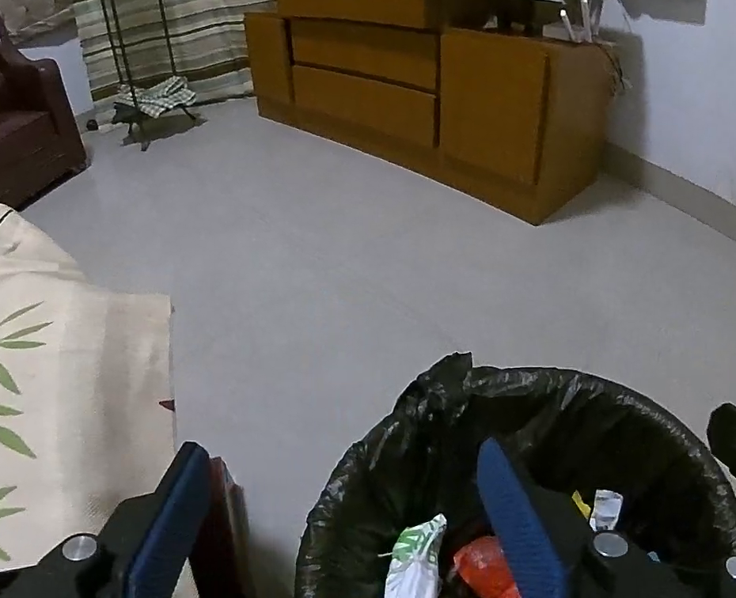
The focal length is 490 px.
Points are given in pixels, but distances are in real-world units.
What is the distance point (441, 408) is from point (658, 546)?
17.7 centimetres

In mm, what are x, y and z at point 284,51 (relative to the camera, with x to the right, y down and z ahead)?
(-302, -939, 1645)

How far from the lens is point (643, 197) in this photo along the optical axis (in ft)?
4.715

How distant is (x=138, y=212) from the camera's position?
1476 millimetres

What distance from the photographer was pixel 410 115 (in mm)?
1401

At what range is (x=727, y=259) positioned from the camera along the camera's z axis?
1.185 m

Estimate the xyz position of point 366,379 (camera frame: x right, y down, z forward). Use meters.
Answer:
(-0.002, 0.155, 0.930)

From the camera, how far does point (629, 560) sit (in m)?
0.066

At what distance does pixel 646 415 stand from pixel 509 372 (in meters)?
0.093

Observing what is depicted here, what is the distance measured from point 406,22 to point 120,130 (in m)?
1.692

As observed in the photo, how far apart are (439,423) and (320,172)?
4.587ft

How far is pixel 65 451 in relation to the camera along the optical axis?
13.9 cm

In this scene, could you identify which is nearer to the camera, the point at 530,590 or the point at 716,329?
the point at 530,590

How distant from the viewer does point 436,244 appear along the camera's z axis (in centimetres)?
124.6

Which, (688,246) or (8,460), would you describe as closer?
(8,460)

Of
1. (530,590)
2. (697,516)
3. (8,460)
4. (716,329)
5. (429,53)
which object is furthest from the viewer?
(429,53)

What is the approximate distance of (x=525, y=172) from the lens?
121.7 centimetres

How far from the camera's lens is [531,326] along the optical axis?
3.316ft

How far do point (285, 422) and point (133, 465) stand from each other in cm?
72.3

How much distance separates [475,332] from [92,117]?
88.94 inches

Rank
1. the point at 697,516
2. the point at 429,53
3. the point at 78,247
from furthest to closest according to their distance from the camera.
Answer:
the point at 78,247 > the point at 429,53 > the point at 697,516

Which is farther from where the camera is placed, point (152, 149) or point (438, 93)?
point (152, 149)

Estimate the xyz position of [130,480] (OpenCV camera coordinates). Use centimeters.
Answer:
(-8.5, 6.4, 15.1)
